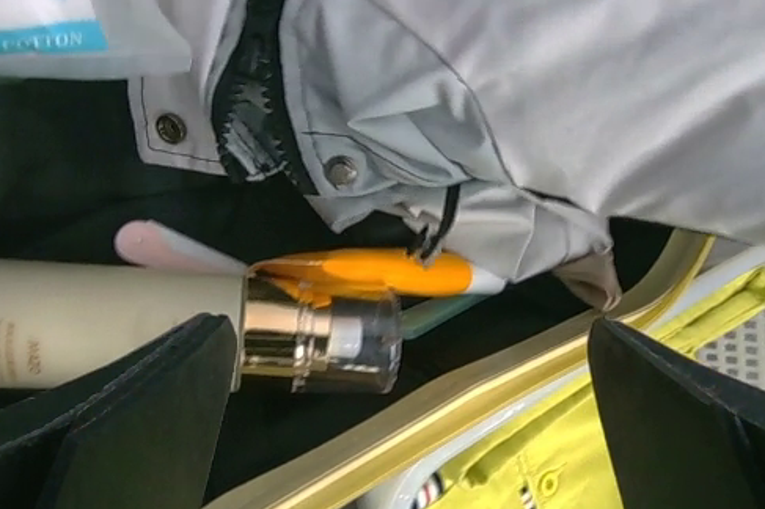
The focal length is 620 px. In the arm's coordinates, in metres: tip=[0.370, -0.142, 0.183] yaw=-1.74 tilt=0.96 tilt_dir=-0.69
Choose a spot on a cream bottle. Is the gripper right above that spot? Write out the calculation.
Cream bottle: pixel (79, 318)
Spot straight below the gripper: (269, 283)
Offset right in the image ~ -0.059 m
Offset up in the image ~ -0.008 m
Image right, in the arm's axes = (cos(yaw), sin(yaw)) = (cos(-1.74), sin(-1.74)) = (-0.168, -0.986)
Image up, in the arm's axes = (-sin(yaw), cos(yaw)) = (0.986, -0.168)
Move = offset right * image right + offset up * image up = -0.059 * (-0.168, -0.986) + (-0.008) * (0.986, -0.168) = (0.002, 0.060) m
Target = tip + move = (0.370, -0.142) + (0.002, 0.060) = (0.372, -0.082) m
Length of the move = sqrt(0.002**2 + 0.060**2) = 0.060 m
Lined up (within 0.02 m)? 0.060 >= 0.02, so no
